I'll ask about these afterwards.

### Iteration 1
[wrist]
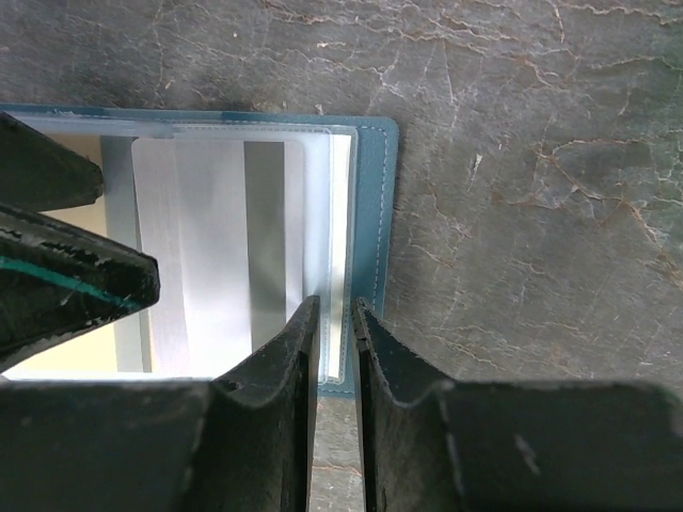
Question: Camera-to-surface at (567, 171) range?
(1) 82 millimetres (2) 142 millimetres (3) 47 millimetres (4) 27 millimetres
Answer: (2) 142 millimetres


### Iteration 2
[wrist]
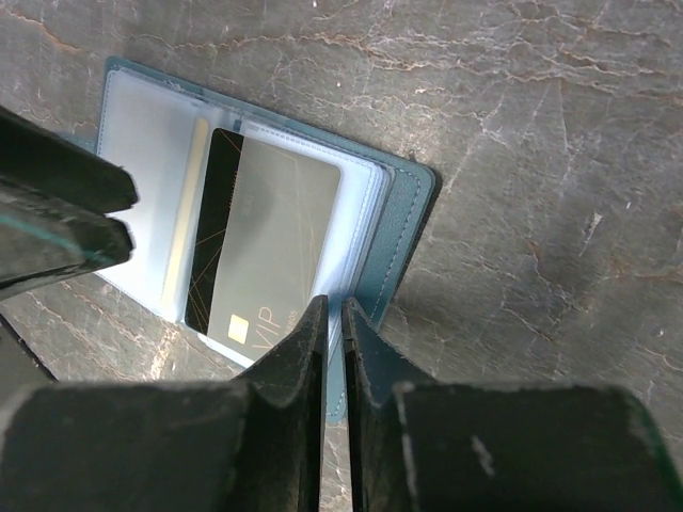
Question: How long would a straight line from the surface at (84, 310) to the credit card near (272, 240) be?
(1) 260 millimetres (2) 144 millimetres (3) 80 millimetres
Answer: (2) 144 millimetres


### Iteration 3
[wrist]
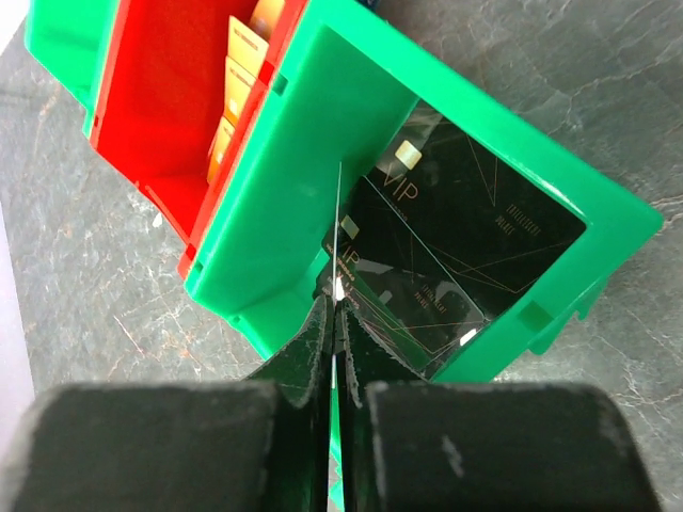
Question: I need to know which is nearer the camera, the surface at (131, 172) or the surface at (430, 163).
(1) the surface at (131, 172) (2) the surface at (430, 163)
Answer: (2) the surface at (430, 163)

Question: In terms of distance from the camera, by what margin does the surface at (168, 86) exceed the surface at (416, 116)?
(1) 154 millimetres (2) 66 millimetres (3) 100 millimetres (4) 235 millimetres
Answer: (2) 66 millimetres

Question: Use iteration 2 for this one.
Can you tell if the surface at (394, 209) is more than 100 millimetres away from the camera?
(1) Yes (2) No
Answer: (1) Yes

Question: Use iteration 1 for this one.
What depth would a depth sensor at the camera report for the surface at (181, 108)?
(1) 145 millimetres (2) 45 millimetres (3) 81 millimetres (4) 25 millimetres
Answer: (1) 145 millimetres


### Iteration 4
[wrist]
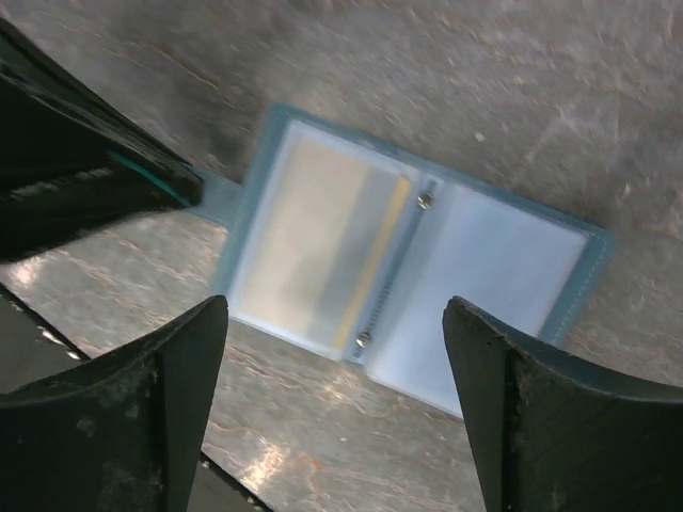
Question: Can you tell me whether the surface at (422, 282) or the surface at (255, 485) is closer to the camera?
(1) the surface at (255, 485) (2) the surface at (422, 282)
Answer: (2) the surface at (422, 282)

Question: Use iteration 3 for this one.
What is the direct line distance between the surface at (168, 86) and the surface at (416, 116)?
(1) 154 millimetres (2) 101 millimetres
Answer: (1) 154 millimetres

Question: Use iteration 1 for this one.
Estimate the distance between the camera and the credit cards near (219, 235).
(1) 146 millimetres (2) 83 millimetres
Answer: (1) 146 millimetres

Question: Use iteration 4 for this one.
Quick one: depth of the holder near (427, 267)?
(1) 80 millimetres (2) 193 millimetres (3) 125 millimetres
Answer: (2) 193 millimetres

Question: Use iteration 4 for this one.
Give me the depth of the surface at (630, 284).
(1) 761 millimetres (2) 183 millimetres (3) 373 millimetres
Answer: (2) 183 millimetres

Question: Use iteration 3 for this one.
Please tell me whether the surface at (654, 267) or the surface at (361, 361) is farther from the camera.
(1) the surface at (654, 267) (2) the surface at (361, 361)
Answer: (1) the surface at (654, 267)

